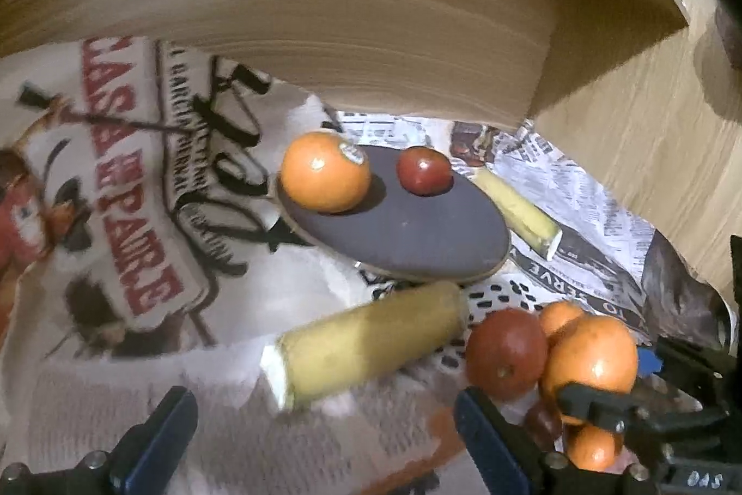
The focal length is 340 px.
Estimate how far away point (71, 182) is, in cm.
18.4
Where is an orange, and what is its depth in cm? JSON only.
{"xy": [324, 172], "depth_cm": 21.3}
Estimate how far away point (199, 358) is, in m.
0.166
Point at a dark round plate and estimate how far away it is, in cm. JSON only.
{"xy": [455, 236], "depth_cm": 25.7}
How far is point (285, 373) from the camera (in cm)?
13.5
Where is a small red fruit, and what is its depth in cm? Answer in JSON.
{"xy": [424, 172], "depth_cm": 26.7}
